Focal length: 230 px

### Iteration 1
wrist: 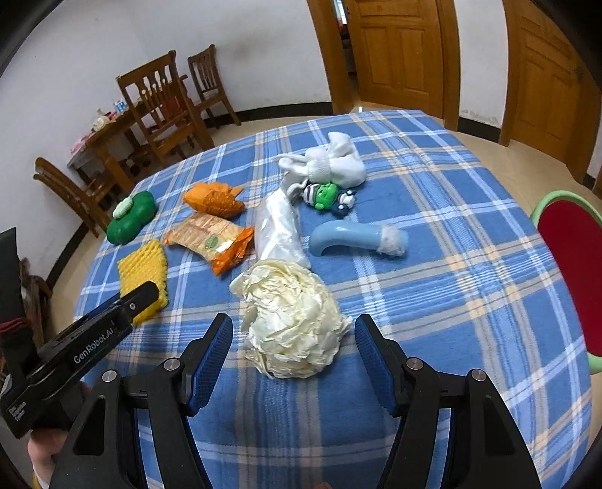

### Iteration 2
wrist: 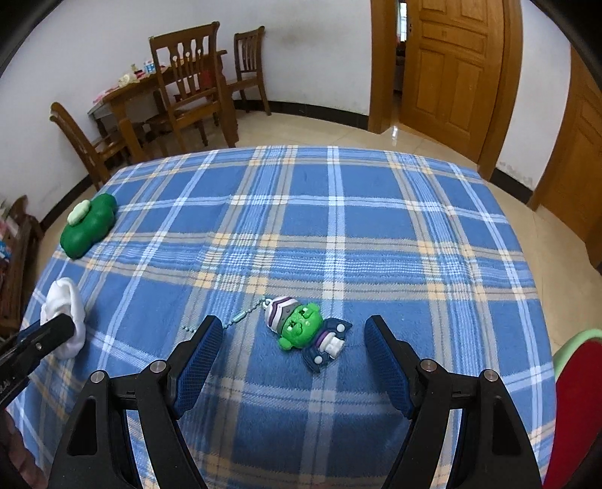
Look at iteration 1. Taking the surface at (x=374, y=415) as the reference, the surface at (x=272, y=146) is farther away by 20.2 cm.
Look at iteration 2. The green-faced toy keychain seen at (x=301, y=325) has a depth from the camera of 10.7 cm.
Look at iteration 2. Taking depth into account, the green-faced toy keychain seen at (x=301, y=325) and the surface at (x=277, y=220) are 9.5 cm apart.
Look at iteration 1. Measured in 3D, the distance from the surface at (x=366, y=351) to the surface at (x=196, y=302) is 13.7 cm.
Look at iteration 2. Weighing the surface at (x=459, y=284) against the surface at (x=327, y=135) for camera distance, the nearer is the surface at (x=459, y=284).
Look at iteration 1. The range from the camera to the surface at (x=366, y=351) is 9.4 cm.
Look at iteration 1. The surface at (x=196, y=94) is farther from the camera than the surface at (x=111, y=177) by 69.1 cm.
